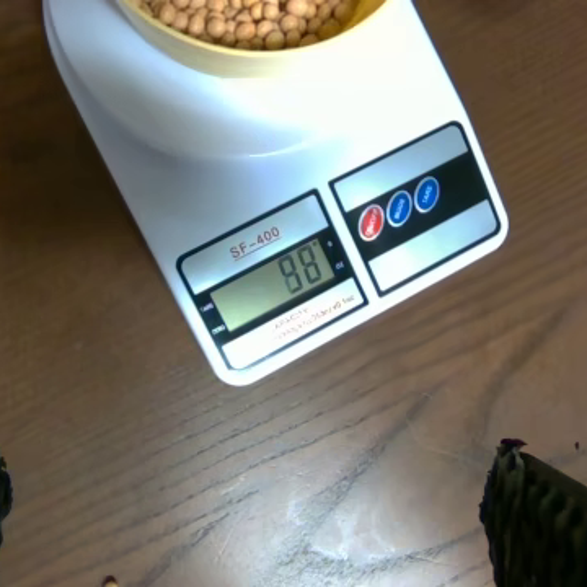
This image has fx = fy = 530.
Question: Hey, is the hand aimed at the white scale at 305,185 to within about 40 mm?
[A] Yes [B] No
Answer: A

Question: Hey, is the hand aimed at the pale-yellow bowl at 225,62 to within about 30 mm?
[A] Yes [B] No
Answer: B

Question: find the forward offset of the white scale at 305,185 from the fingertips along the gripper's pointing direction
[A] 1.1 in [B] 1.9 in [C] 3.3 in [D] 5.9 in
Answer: D

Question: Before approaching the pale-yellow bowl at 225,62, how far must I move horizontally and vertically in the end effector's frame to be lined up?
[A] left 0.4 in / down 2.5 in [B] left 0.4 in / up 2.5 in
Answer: B

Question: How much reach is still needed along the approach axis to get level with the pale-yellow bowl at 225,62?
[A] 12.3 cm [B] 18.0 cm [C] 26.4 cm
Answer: A

